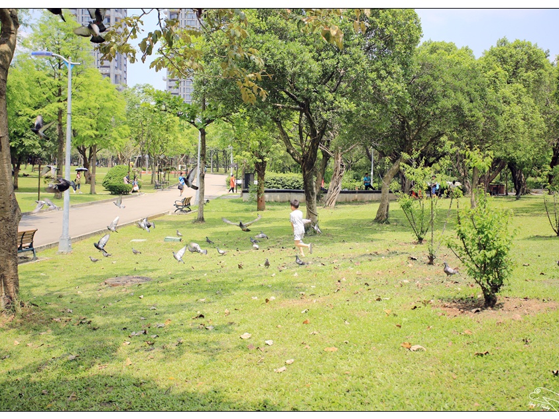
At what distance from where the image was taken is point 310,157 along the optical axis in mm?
17129

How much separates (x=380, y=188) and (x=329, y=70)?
2859cm

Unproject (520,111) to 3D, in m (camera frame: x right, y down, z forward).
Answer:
(11.24, -4.57, 25.08)

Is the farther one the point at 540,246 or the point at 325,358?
the point at 540,246

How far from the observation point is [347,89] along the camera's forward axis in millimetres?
15571

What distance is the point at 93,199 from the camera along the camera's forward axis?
34.8m

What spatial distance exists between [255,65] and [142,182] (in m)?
47.9

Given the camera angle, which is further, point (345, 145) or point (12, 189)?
point (345, 145)

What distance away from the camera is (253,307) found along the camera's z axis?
25.6 feet

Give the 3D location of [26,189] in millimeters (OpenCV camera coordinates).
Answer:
(-18484, -1431, 39139)

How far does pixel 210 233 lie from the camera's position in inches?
734

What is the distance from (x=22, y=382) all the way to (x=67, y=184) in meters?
2.82

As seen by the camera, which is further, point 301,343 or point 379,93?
point 379,93

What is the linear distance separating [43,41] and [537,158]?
30978 millimetres

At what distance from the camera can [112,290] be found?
9386 mm

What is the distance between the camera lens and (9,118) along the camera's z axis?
30793 mm

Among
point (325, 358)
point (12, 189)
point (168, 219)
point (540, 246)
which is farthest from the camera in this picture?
point (168, 219)

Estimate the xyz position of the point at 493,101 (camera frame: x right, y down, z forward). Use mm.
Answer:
(8085, -4068, 20269)

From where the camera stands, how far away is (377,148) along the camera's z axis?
2536 centimetres

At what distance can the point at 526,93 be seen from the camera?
104 ft

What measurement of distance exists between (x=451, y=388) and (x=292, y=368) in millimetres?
1506

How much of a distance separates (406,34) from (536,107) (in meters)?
15.3

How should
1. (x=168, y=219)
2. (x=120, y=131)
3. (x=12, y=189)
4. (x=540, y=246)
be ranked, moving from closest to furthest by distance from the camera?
(x=12, y=189) → (x=540, y=246) → (x=168, y=219) → (x=120, y=131)
